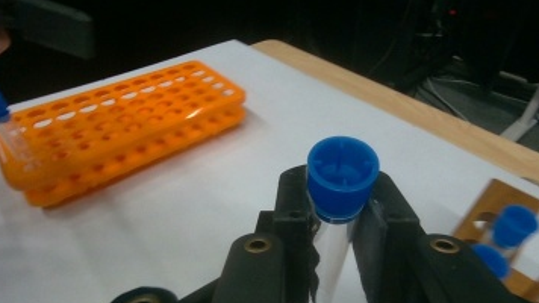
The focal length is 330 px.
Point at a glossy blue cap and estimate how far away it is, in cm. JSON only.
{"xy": [517, 224], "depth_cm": 15.1}
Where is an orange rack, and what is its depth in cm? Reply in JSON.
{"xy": [105, 131], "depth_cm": 32.7}
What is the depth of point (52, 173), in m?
0.28
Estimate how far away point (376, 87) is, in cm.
54.7
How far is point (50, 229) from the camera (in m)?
0.29
